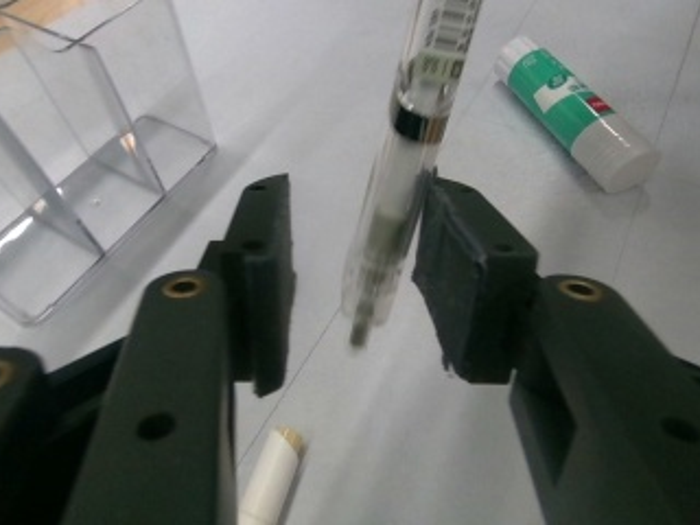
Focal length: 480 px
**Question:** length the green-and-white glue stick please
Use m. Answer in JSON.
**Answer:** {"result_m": 0.099}

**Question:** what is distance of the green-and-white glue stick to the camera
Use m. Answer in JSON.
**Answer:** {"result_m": 0.217}

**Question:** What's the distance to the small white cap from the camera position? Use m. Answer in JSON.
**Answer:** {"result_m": 0.148}

